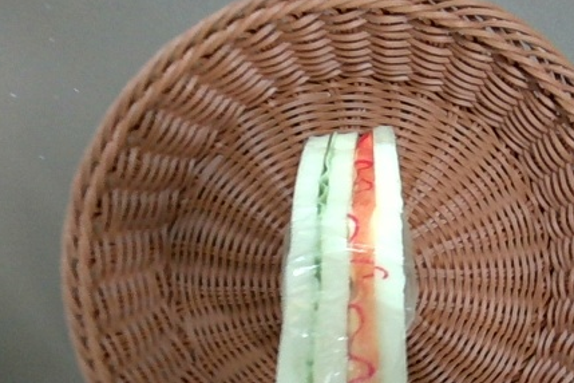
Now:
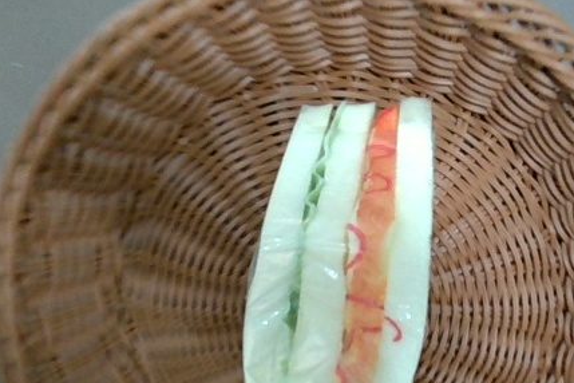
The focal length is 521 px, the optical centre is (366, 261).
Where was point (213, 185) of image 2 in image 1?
[247, 180]
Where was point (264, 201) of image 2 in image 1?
[289, 191]
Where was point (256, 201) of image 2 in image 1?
[283, 190]
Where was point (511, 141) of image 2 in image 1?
[494, 128]
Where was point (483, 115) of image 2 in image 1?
[469, 108]
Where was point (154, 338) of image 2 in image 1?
[200, 315]
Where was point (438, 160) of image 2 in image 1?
[434, 147]
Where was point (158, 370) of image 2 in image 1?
[203, 344]
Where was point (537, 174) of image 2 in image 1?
[518, 155]
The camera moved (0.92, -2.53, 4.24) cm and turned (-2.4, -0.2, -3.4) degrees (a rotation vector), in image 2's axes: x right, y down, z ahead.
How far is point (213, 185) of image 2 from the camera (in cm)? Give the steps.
In image 1: (247, 180)
Lens distortion: small
Corrected for the turn = (247, 180) rotated by (2.4, 0.2, 3.4) degrees = (254, 151)
Parallax in x = 254 - 213 = 41 px
Pixels from centre = 254 - 366 = -112 px
Depth = (focal length · move right - pixels from centre · move ahead) / parallax = (521 · 0.92 - (-112) · 4.24) / 41 = (479.32 - (-474.88)) / 41 = 954.2 / 41 = 23.3 cm
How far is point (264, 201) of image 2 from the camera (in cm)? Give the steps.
In image 1: (289, 191)
Lens distortion: small
Corrected for the turn = (289, 191) rotated by (2.4, 0.2, 3.4) degrees = (295, 164)
Parallax in y = 164 - 201 = -37 px
Pixels from centre = 164 - 261 = -97 px
Depth = (focal length · move down - pixels from centre · move ahead) / parallax = (521 · (-2.53) - (-97) · 4.24) / (-37) = (-1318.13 - (-411.28)) / (-37) = -906.85 / (-37) = 24.5 cm
